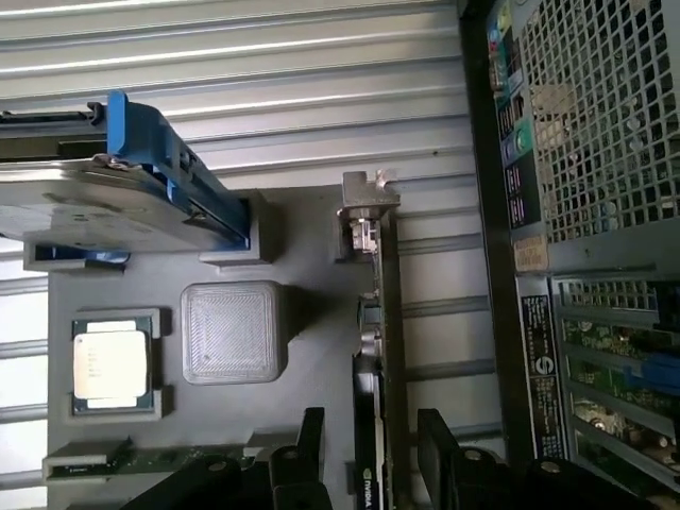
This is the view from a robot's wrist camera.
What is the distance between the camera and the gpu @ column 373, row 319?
7.1 inches.
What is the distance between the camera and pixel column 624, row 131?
5.7 inches.
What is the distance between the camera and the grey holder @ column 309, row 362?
9.9 inches.
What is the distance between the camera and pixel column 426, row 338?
10.1 inches.
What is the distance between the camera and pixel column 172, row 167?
4.7 inches.
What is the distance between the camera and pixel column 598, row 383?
8.4 inches.
